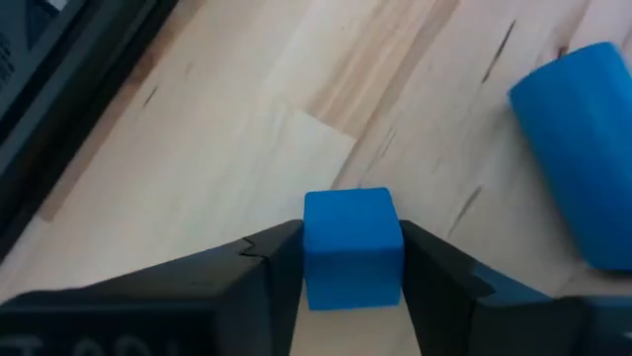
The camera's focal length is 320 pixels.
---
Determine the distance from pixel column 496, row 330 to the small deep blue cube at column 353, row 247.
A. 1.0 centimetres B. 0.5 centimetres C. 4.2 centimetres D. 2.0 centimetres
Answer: C
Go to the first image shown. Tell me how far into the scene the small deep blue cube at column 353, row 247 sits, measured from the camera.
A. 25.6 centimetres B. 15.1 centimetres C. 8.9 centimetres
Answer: C
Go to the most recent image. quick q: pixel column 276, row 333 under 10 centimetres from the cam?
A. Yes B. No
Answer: A
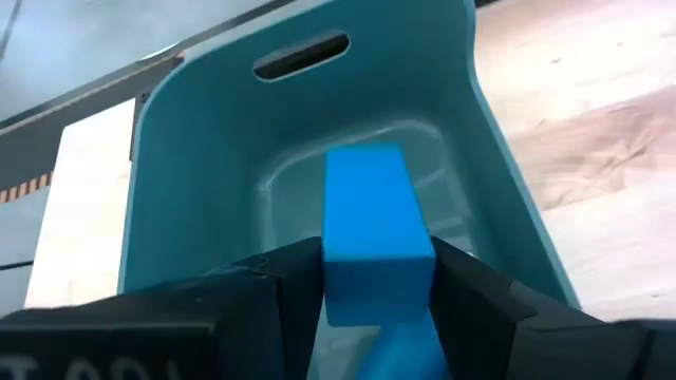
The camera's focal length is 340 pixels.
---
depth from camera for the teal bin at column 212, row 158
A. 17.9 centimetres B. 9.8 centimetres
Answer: A
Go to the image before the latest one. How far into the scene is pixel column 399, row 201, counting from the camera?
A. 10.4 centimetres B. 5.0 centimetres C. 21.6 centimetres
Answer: A
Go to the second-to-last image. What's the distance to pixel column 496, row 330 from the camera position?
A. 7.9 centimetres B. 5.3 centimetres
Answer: B
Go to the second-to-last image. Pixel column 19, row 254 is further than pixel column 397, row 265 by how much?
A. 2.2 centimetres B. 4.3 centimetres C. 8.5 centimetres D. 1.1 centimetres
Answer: A
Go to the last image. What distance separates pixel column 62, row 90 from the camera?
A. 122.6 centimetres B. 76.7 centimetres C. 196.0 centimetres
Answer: C
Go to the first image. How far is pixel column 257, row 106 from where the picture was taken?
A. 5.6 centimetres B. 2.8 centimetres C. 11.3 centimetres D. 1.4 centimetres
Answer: C
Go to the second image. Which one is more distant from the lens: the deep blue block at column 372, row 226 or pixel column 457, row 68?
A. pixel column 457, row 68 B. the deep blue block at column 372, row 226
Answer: A
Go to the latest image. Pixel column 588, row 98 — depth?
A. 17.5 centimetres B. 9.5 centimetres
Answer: A
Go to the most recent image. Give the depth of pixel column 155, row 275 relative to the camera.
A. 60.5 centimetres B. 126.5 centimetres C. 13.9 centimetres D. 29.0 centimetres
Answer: C
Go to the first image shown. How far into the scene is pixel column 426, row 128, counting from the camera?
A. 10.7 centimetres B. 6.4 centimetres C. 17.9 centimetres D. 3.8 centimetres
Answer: A
